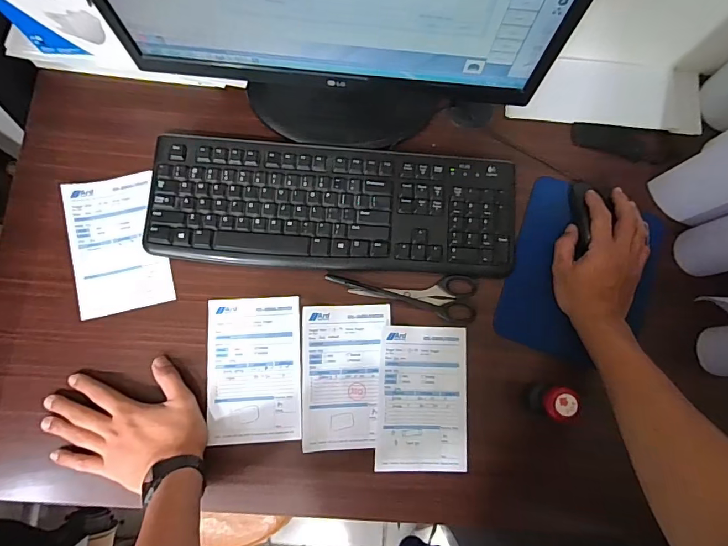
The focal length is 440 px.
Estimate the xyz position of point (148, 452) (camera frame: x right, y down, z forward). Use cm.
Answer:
(-22.2, 18.6, 46.4)

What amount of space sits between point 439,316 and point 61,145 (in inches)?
20.09

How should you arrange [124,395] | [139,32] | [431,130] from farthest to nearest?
[431,130] → [124,395] → [139,32]

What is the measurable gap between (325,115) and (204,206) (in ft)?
0.637

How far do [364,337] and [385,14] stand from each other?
0.337 metres

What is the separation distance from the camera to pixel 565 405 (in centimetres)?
44.4

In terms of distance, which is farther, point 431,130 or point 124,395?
point 431,130

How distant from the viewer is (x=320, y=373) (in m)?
0.514

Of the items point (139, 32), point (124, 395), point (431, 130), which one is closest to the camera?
point (139, 32)

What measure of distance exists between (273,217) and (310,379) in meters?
0.196

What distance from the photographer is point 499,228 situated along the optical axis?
530 mm

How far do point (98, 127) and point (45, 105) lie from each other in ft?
0.205

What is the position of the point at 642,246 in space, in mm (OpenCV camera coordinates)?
(326, -30, 500)

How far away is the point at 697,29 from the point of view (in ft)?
1.733

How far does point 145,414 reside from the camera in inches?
18.86

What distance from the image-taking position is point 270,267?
0.530 metres

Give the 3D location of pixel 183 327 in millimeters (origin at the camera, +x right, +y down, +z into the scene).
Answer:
(-209, 64, 521)

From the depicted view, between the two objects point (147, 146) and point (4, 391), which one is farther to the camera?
point (147, 146)

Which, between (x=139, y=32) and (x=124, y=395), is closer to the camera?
(x=139, y=32)

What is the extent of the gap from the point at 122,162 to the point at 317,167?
0.255 meters

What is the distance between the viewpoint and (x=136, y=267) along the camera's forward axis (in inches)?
21.22

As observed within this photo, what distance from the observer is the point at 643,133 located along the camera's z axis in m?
0.574

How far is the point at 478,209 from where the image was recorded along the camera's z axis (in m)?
0.533
